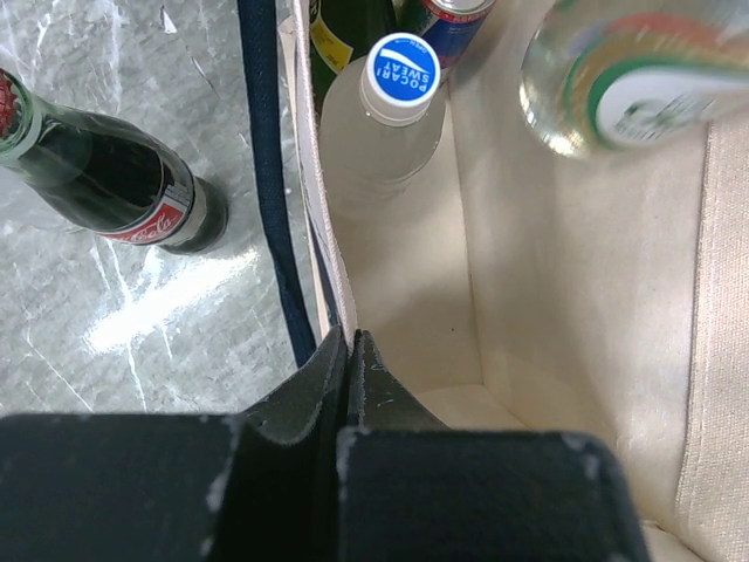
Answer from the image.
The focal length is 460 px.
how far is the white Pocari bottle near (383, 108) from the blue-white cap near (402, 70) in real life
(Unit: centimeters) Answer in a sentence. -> As the crow flies, the blue-white cap near (402, 70) to the white Pocari bottle near (383, 108) is 1.6cm.
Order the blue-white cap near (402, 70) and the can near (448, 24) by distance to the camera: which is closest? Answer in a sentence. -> Of the can near (448, 24) and the blue-white cap near (402, 70), the one nearer the lens is the blue-white cap.
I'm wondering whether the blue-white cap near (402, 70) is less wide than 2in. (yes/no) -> Yes
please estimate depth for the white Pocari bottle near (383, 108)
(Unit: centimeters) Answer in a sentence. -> The camera sees the white Pocari bottle near (383, 108) at a depth of 18.0cm.
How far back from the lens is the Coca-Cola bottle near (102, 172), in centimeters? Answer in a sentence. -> The Coca-Cola bottle near (102, 172) has a depth from the camera of 18.5cm.
